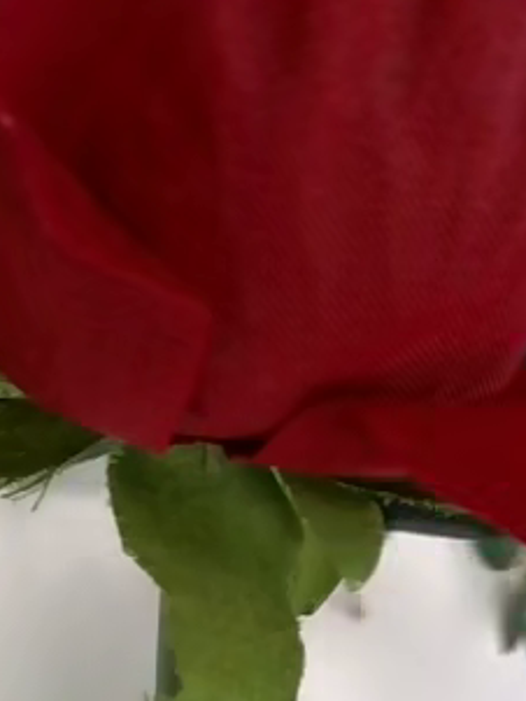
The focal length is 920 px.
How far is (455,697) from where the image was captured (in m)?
0.603

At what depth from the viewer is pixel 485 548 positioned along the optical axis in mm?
687

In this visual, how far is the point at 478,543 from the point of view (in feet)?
2.226

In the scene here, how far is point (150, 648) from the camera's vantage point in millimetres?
430

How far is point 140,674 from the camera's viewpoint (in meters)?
0.422

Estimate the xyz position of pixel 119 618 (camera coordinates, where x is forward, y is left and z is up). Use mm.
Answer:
(424, 68, -128)

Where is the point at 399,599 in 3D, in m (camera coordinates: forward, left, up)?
(0.593, -0.087, -0.162)

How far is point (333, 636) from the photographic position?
1.751 feet

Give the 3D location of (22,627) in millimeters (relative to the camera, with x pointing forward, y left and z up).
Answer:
(384, 105, -121)

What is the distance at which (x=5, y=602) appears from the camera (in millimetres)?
382

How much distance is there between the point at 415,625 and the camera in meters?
0.597

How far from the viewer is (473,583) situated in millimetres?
665
